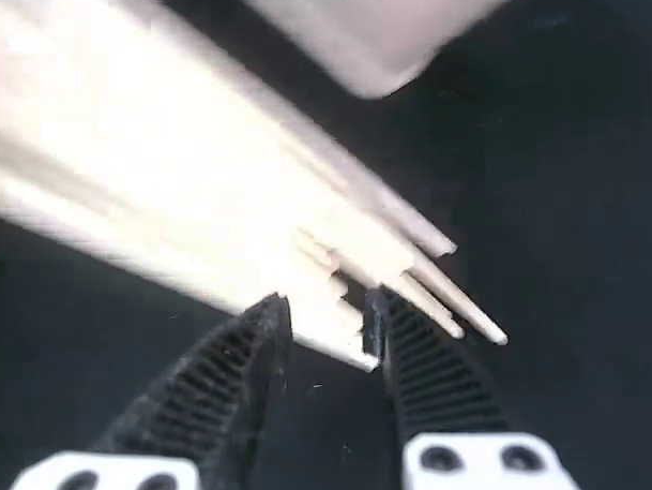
> Need depth of the spot at pixel (438, 260) from the camera. Give it in metres. Format: JSON
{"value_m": 0.214}
> What's the depth to the spot at pixel (244, 142)? Give it in metres. Format: JSON
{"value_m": 0.184}
> Need depth of the spot at pixel (296, 231) from the camera. Give it in metres. Format: JSON
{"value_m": 0.191}
> Does the camera see the spot at pixel (570, 42) at a greater distance than the spot at pixel (406, 15)? Format: JSON
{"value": true}
> How far does the spot at pixel (334, 327) sit from the spot at pixel (244, 142)? Give it in metres. Format: JSON
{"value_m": 0.082}
> Could you check if the spot at pixel (641, 156) is closer to the camera than 0.1 metres? Format: JSON
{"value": false}
> distance camera the spot at pixel (334, 327)
Give it in metres. Format: JSON
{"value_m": 0.198}
